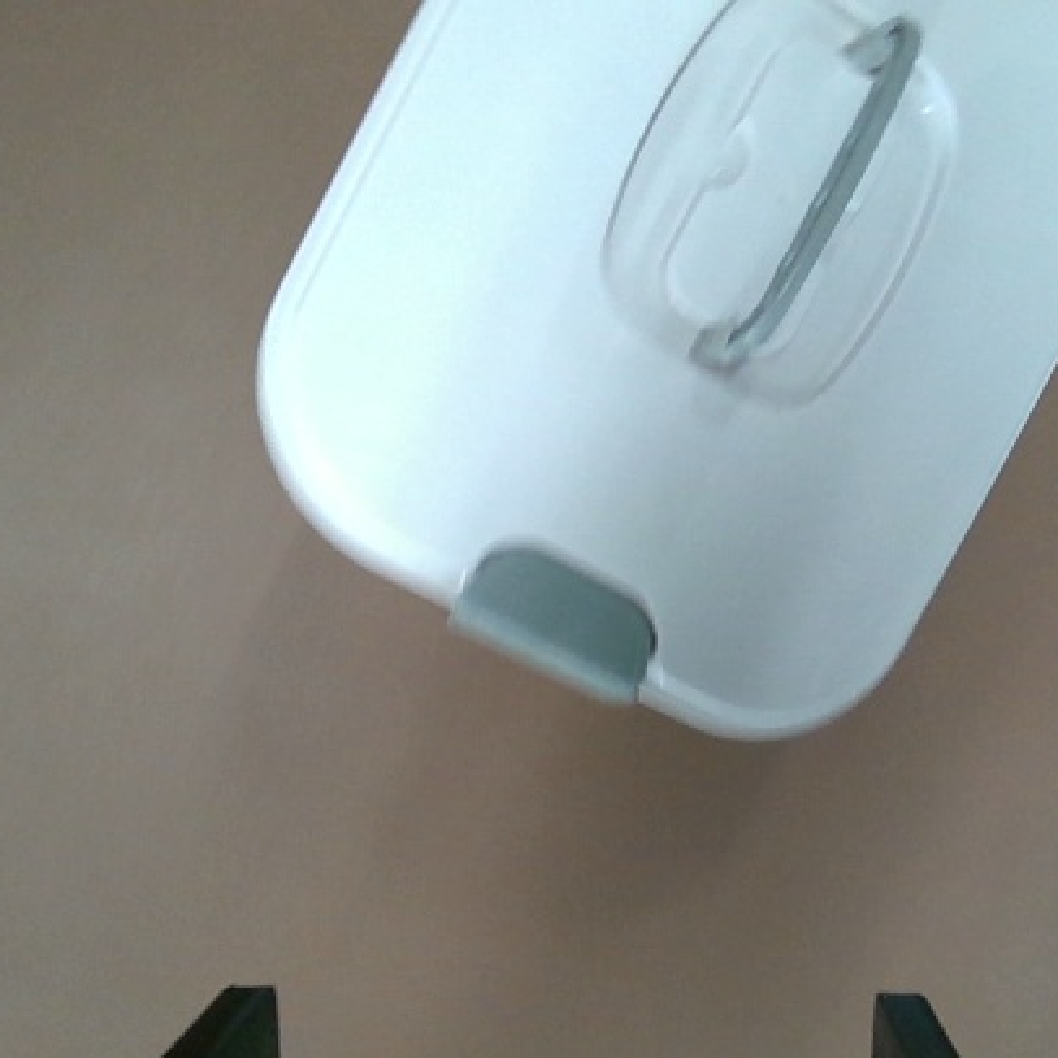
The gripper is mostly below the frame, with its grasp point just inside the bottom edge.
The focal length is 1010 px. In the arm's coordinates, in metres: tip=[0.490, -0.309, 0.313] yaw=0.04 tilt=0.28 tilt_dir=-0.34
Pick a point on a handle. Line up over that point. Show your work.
Handle: at (885, 53)
Going straight down, the gripper lands at: (443, 652)
Error right in the image ≈ 0.148 m
Error up in the image ≈ 0.217 m
Image right, in the arm's axes = (cos(yaw), sin(yaw)) = (cos(0.04), sin(0.04)) = (0.999, 0.040)
Image up, in the arm's axes = (-sin(yaw), cos(yaw)) = (-0.040, 0.999)
Move = error right · image right + error up · image up = 0.148 · (0.999, 0.040) + 0.217 · (-0.040, 0.999) = (0.139, 0.223) m
Goal = tip + move = (0.490, -0.309) + (0.139, 0.223) = (0.629, -0.086) m
Length of the move = √(0.139² + 0.223²) = 0.263 m
Lined up before the move (within 0.02 m)? 0.263 ≥ 0.02, so no
